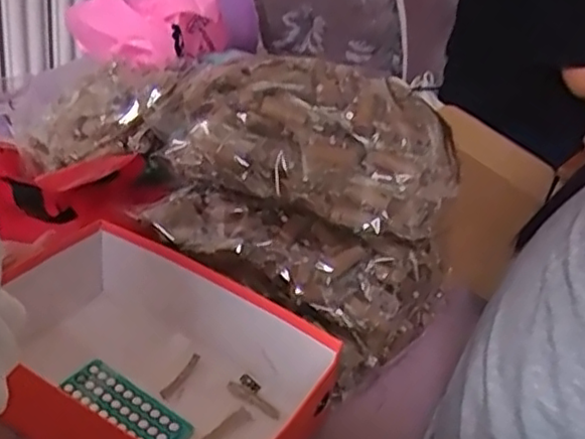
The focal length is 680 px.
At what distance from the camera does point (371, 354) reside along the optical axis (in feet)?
2.299

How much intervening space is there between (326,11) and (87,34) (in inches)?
17.42

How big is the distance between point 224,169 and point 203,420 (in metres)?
0.251

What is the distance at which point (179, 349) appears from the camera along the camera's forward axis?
68.6 centimetres

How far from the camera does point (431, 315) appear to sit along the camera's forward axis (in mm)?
796

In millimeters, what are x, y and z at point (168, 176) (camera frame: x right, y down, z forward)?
(-159, -55, 861)

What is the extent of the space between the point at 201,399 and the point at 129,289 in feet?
0.450

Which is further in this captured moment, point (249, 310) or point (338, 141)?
point (338, 141)

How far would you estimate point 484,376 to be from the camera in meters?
0.555

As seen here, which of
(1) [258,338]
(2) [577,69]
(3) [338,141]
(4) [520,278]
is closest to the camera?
(4) [520,278]

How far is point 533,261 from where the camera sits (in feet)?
1.801

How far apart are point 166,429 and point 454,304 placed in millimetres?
406

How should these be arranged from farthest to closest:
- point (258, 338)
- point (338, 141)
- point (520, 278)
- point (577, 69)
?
1. point (577, 69)
2. point (338, 141)
3. point (258, 338)
4. point (520, 278)

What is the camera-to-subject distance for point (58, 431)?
1.704 feet

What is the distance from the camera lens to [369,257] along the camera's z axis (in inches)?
27.73

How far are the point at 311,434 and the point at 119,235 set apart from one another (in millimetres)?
278

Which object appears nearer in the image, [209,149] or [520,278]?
[520,278]

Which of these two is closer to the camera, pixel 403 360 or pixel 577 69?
pixel 403 360

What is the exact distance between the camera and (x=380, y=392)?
72.5 cm

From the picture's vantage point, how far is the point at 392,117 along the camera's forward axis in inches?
29.44

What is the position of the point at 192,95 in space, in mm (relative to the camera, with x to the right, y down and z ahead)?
(-107, -134, 722)

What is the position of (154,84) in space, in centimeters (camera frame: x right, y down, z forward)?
(-16.8, -16.5, 81.6)

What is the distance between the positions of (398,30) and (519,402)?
0.960 m
